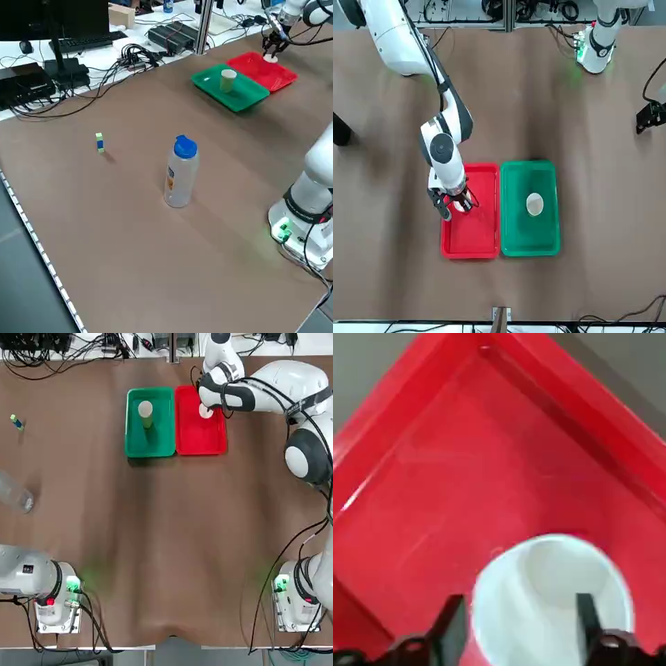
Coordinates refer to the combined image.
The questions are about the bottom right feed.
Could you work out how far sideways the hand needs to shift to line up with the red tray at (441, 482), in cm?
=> 6.6 cm left.
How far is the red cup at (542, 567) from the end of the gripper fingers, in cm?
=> 5.6 cm.
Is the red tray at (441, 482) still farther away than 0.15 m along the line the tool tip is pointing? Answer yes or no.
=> No.
